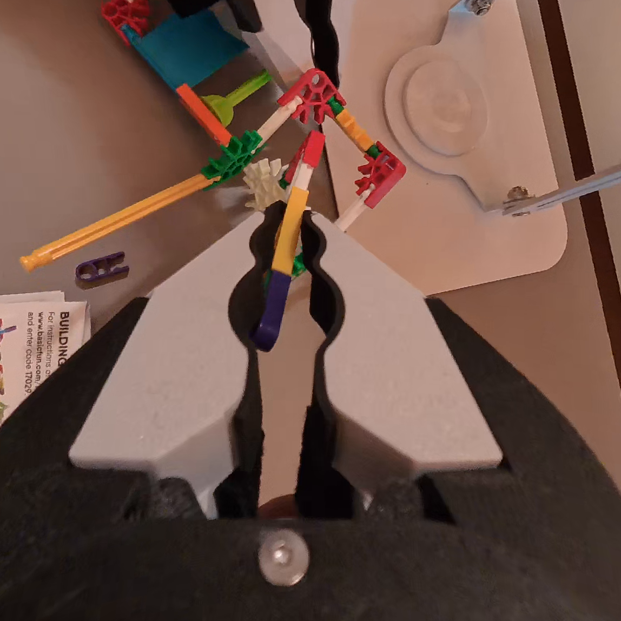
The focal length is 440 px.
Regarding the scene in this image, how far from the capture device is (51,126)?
200 mm

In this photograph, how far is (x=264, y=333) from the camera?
0.406 ft

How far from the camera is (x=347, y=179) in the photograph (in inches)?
9.91

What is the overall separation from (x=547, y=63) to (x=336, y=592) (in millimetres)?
375

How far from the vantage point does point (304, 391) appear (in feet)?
0.808

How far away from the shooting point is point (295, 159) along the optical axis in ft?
0.579

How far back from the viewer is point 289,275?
0.131 m

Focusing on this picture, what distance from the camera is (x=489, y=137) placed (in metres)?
0.280

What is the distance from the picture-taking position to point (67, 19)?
0.200 m

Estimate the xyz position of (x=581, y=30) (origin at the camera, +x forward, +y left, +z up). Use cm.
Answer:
(32.0, -20.7, 21.9)

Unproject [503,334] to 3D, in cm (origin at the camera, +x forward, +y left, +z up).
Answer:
(29.2, -12.3, -1.1)

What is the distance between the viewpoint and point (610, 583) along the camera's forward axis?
0.189ft

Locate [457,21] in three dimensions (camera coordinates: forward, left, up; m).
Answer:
(0.273, -0.098, 0.195)
